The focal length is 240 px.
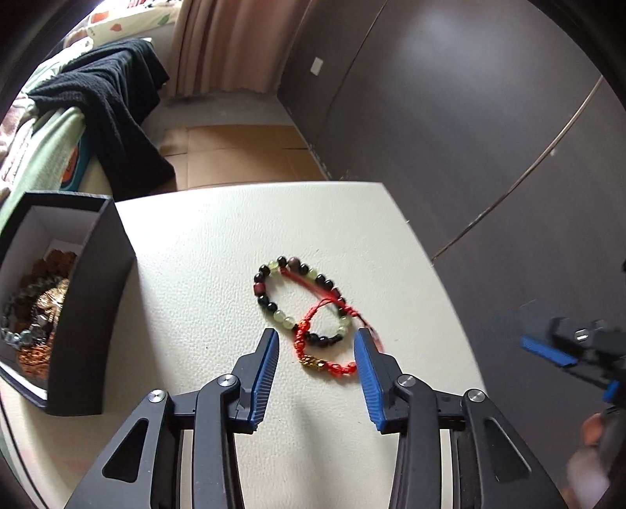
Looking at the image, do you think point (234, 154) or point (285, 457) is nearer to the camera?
point (285, 457)

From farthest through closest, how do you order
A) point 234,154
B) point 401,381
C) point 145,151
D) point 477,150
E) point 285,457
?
point 234,154, point 145,151, point 477,150, point 285,457, point 401,381

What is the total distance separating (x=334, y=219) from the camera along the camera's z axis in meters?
0.213

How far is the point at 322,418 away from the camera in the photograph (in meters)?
0.131

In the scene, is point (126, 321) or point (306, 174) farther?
point (306, 174)

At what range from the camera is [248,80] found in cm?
104.6

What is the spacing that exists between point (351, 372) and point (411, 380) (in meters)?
0.080

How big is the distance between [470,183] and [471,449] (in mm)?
572

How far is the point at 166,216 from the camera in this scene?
0.529 ft

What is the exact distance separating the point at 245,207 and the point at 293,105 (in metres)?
1.251

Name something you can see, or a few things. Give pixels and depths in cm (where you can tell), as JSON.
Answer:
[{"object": "black jewelry box", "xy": [92, 298]}, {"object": "red cord bracelet", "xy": [333, 366]}, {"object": "white table", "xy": [219, 243], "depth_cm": 16.6}, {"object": "dark wall", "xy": [450, 118], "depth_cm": 43.5}]

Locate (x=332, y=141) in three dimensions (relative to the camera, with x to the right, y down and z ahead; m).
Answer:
(0.074, -0.533, 0.879)

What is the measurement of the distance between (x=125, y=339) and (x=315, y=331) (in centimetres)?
12.7

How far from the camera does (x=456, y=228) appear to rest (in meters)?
0.511

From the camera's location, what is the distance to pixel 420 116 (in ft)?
1.675

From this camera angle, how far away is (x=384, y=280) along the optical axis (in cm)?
19.7

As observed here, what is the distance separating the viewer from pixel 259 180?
0.830 metres

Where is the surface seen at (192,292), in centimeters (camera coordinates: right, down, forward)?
(-8.0, 1.3, 14.3)
